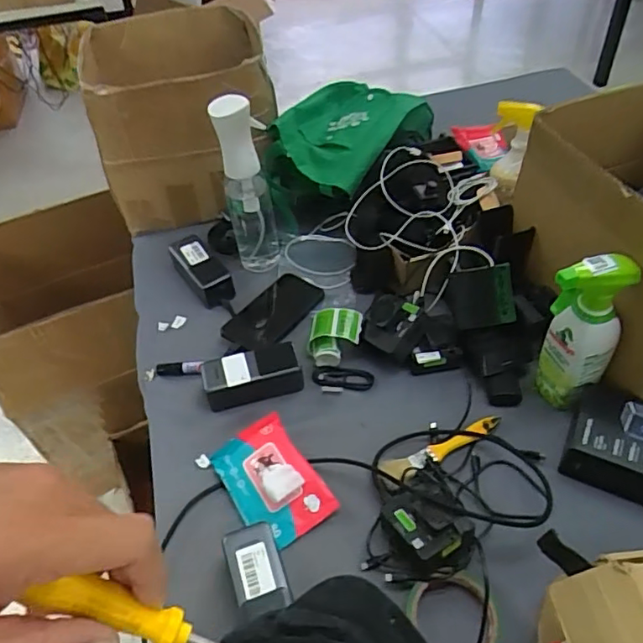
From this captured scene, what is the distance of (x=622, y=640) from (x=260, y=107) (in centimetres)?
81.3

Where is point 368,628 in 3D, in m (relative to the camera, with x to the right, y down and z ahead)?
(0.040, 0.266, 0.482)

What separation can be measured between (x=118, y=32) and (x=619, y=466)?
3.271 ft

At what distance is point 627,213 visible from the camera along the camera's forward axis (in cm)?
59.9

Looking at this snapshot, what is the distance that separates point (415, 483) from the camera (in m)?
0.635

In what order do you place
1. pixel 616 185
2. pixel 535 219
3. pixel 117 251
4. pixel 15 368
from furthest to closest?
pixel 117 251
pixel 15 368
pixel 535 219
pixel 616 185

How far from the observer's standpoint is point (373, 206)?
35.16 inches

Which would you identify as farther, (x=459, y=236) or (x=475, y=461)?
(x=459, y=236)

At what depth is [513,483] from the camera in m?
0.652

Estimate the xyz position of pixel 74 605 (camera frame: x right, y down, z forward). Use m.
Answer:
(-0.112, 0.129, 0.255)

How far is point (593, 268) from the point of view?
574mm

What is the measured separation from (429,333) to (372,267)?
168 mm

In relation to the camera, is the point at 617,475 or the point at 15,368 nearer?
the point at 617,475

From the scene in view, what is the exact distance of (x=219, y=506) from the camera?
656 millimetres

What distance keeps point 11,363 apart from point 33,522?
1022 millimetres

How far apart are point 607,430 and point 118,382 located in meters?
0.964

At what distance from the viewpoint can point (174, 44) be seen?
0.925m

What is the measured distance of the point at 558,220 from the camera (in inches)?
28.24

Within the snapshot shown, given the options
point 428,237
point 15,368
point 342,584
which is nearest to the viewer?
point 342,584

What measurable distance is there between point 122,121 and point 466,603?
786mm

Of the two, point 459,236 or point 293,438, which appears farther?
point 459,236

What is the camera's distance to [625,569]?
42.9cm

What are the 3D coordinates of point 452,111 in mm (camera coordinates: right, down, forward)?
(310, -496, 1332)
